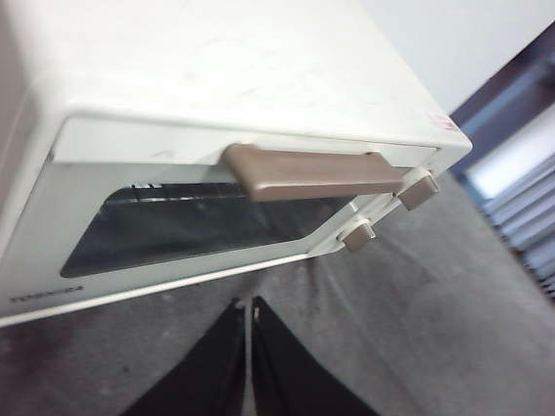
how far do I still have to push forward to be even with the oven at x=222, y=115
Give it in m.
0.070 m along the approach axis.
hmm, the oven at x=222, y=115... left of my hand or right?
Left.
